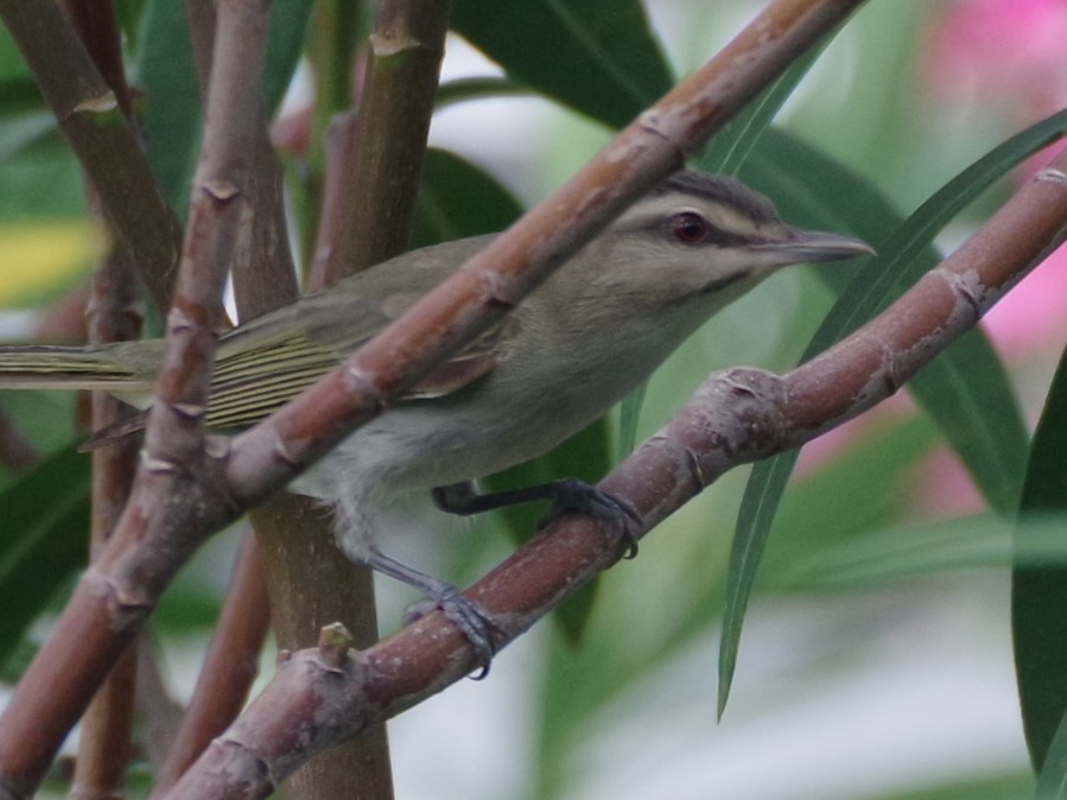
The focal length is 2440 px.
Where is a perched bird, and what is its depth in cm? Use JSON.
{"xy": [487, 378], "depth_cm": 39.6}
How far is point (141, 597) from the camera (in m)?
0.240
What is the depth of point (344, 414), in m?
0.242
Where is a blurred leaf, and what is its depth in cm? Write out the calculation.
Location: (870, 290)
Opposite edges: (723, 708), (1003, 143)
Apparent size = sqrt((1003 - 723)**2 + (708 - 143)**2) = 631 px
Actual size ~ 9.8 cm
Depth = focal length * actual size / apparent size = 2440 * 9.8 / 631 = 37.9 cm
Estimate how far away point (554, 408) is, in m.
0.396
